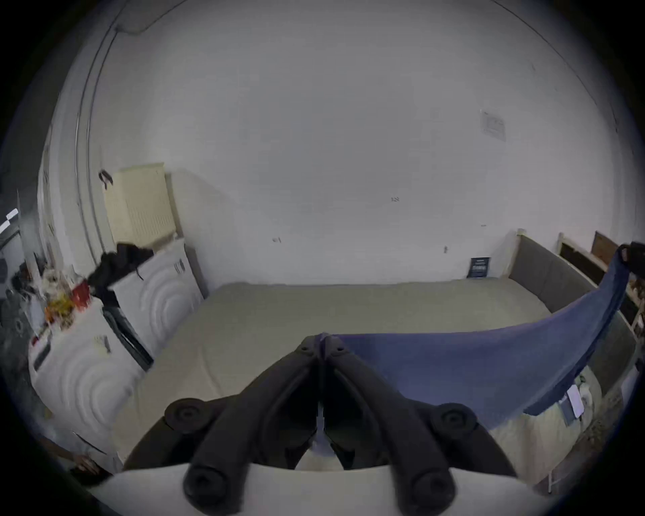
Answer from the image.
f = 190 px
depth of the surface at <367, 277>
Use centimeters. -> Depth: 108.9 centimeters.
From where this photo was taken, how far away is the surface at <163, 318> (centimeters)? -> Estimated at 74.9 centimeters.
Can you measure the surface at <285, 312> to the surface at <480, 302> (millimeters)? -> Around 1019 millimeters.
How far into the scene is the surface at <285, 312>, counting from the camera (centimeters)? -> 87.5 centimeters.
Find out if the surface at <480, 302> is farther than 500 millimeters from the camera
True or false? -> True
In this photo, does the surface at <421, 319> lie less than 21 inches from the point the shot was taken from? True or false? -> False
